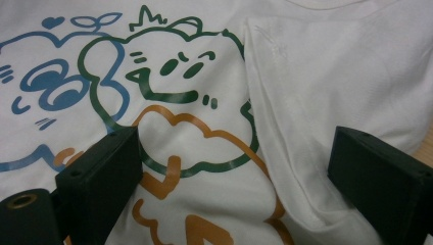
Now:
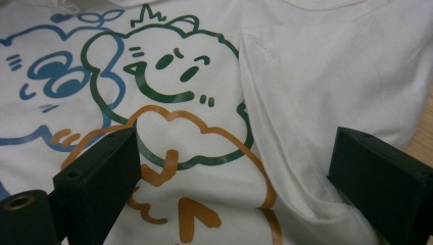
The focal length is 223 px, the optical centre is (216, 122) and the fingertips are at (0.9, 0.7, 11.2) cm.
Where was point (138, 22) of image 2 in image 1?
[137, 26]
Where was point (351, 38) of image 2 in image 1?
[359, 37]
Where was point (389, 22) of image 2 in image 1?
[398, 20]
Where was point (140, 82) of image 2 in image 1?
[144, 89]
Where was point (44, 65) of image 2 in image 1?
[38, 76]
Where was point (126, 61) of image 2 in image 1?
[127, 68]
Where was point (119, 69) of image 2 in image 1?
[121, 77]
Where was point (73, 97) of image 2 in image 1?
[71, 109]
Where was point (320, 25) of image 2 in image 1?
[327, 22]
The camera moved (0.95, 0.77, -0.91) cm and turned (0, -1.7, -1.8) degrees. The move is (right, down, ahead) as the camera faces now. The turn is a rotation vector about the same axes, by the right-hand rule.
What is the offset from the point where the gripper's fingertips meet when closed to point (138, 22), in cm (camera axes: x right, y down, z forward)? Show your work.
Match in image 1: (137, 26)
Lens distortion: small
With the camera's turn undone = (137, 26) rotated by (0, 1.7, 1.8) degrees = (147, 25)
Shift in x = 147 - 138 = 9 px, too small to triangulate
Estimated depth ≈ 15.6 cm
Right of the camera = (x - centre x) * depth / focal length = (138 - 216) * 15.6 / 223 = -5.5 cm
Down from the camera = (y - centre y) * depth / focal length = (22 - 122) * 15.6 / 223 = -7.0 cm
Offset = (right, down, depth) - fingertips = (-5.5, -7.0, 15.6) - (0.9, 0.7, 11.2) = (-6.4, -7.7, 4.4) cm
Is that point where the fingertips would close? no
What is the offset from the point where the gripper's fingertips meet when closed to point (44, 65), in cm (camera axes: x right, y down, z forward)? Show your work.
Match in image 1: (38, 76)
Lens distortion: small
With the camera's turn undone = (38, 76) rotated by (0, 1.7, 1.8) degrees = (50, 72)
Shift in y = 72 - 65 = 7 px, too small to triangulate
Estimated depth ≈ 13.8 cm
Right of the camera ≈ -10.8 cm
Down from the camera ≈ -3.5 cm
Offset = (right, down, depth) - fingertips = (-10.8, -3.5, 13.8) - (0.9, 0.7, 11.2) = (-11.7, -4.2, 2.6) cm
Is that point where the fingertips would close? no
